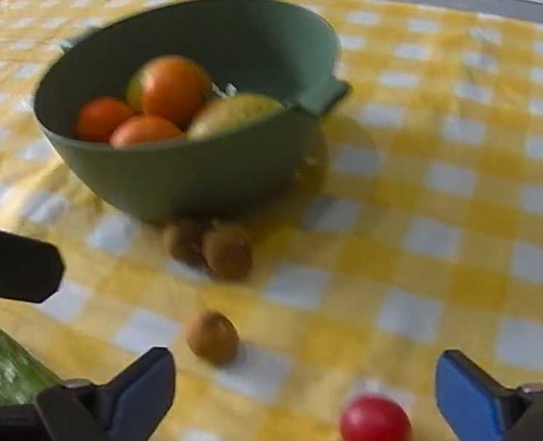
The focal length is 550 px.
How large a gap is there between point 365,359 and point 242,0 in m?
0.276

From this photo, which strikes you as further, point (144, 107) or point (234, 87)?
point (234, 87)

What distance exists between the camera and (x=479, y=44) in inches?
18.55

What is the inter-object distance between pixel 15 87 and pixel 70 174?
19.6 cm

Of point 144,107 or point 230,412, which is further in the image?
point 144,107

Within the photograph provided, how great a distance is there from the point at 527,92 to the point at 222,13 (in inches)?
9.95

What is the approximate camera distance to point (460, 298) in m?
0.277

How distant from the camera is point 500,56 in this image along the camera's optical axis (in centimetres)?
45.4

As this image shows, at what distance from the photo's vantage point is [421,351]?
25.8 centimetres

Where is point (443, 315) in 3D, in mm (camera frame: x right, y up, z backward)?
(88, -49, -271)

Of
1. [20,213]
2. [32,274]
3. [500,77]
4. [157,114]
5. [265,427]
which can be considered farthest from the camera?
[500,77]

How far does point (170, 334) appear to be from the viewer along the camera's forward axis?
28.2cm

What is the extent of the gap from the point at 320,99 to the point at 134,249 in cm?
14.4

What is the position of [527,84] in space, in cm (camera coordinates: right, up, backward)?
(21.4, 11.6, -42.0)

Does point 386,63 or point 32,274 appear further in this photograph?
point 386,63

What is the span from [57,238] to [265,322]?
15.4cm

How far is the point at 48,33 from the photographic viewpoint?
1.964 ft

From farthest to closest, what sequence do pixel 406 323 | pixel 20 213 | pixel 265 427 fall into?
pixel 20 213, pixel 406 323, pixel 265 427

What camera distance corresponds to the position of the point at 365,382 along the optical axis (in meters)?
0.250

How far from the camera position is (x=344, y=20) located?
52.6 cm

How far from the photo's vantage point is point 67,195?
0.369 metres

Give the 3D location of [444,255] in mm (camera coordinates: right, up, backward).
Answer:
(97, -20, -299)

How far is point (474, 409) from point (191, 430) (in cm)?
16.9
